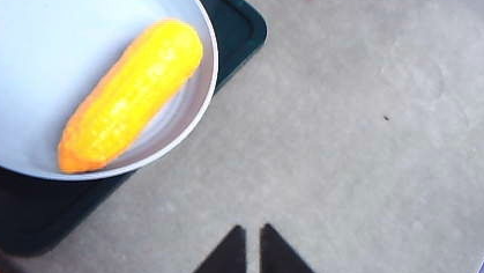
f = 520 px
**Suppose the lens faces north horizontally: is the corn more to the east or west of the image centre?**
west

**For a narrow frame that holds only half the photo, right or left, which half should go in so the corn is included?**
left

